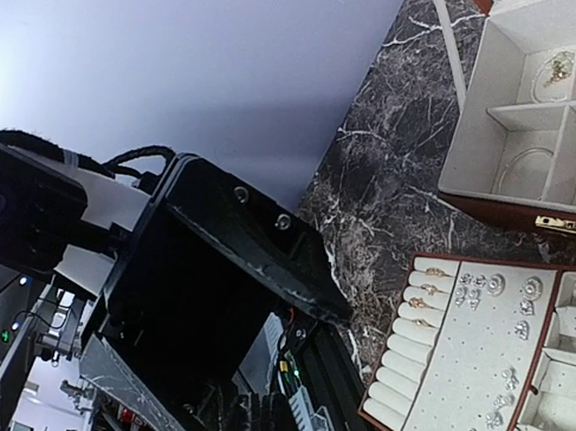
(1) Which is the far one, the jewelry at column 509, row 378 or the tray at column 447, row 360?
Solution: the tray
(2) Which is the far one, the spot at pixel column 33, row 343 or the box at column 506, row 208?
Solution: the spot at pixel column 33, row 343
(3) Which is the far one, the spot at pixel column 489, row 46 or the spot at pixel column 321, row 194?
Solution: the spot at pixel column 321, row 194
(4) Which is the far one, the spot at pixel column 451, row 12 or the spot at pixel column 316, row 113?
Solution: the spot at pixel column 316, row 113
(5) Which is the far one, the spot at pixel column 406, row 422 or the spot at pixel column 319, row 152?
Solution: the spot at pixel column 319, row 152
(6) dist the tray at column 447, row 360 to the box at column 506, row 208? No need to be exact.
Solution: 118 mm
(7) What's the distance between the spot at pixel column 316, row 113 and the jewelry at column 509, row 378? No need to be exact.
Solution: 562 mm
